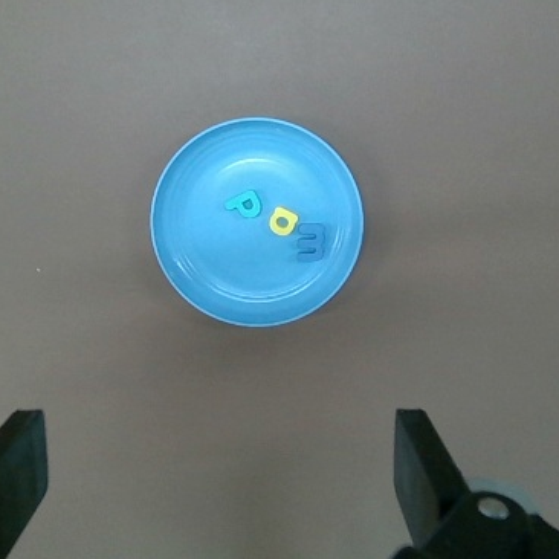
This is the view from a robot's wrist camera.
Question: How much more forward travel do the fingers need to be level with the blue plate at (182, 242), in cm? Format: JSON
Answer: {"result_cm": 40.2}

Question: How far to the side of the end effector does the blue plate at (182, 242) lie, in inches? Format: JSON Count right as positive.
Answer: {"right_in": -2.5}

